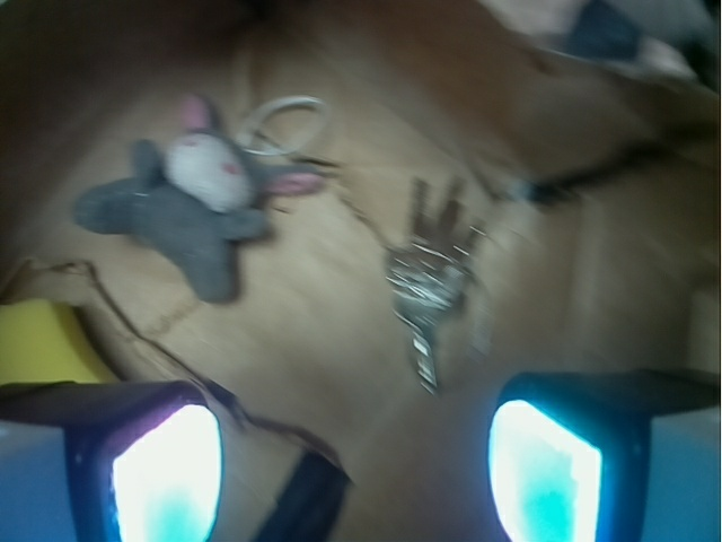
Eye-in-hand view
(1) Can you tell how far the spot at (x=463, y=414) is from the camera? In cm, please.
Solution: About 16.3 centimetres.
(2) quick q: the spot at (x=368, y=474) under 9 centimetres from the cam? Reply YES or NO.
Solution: NO.
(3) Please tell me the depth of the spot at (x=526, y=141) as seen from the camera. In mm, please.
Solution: About 154 millimetres.
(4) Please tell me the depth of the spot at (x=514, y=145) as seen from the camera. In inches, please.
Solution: About 6.3 inches.
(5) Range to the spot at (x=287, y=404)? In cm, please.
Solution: About 15.6 centimetres.
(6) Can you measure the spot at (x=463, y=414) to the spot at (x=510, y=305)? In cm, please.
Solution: About 5.3 centimetres.
